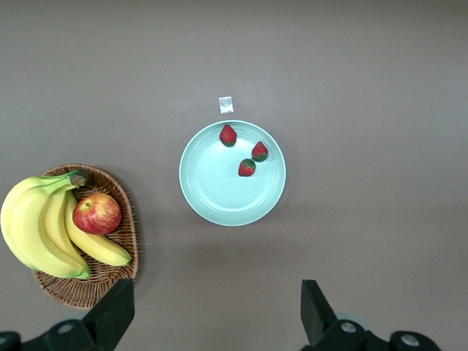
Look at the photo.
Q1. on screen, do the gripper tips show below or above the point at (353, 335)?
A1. above

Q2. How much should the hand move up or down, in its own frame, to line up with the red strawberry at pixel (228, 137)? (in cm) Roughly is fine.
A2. 11 centimeters up

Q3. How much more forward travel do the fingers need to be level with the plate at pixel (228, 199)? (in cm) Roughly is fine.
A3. roughly 39 centimeters

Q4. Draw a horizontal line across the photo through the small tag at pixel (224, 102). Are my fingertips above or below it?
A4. below

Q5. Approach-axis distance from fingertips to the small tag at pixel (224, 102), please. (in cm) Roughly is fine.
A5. roughly 39 centimeters

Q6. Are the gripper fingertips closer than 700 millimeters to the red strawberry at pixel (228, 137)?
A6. yes

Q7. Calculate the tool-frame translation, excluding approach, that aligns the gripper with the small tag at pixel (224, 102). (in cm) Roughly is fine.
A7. 1 centimeter left, 17 centimeters up

